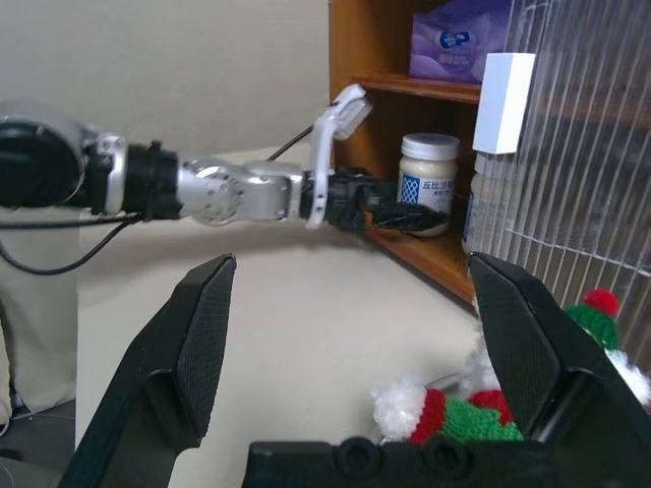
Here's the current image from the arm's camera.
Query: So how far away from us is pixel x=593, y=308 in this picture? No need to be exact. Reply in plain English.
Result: Around 19 centimetres.
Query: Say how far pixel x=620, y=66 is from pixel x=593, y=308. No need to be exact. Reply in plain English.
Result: Roughly 12 centimetres.
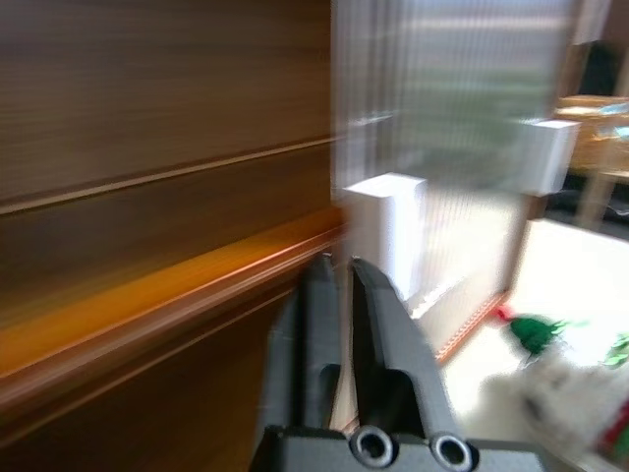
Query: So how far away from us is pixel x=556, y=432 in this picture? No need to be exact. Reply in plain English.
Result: Around 25 centimetres.
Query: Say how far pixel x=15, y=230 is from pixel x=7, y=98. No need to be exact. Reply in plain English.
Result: Roughly 3 centimetres.
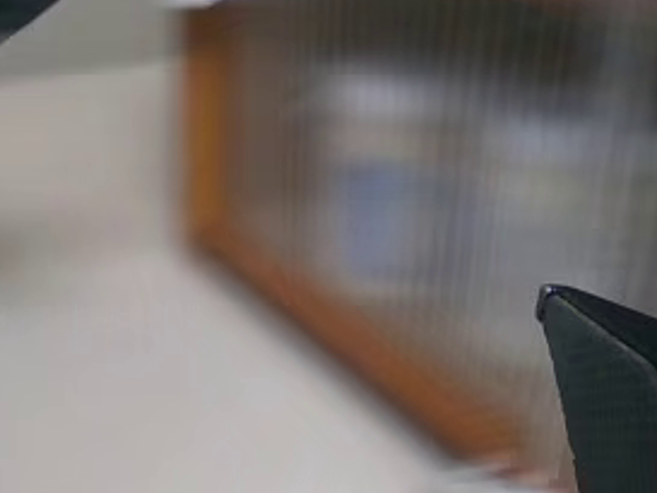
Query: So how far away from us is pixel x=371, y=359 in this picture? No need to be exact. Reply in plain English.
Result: Around 36 centimetres.
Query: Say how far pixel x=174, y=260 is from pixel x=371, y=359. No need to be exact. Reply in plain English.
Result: Roughly 15 centimetres.
